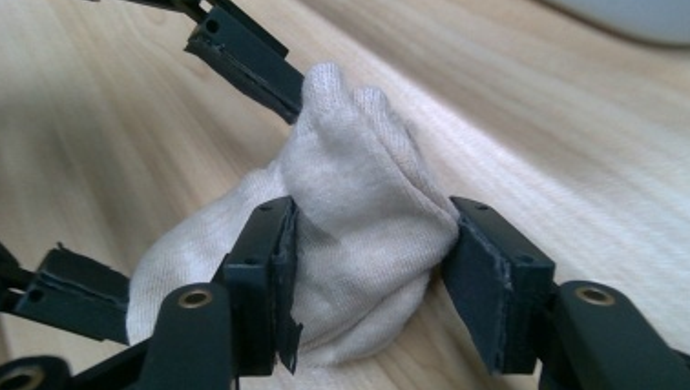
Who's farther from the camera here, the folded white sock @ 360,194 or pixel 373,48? pixel 373,48
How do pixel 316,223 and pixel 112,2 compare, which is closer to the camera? pixel 316,223
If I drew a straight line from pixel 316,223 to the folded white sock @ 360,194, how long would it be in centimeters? 1.2 centimetres
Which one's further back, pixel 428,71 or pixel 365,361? pixel 428,71
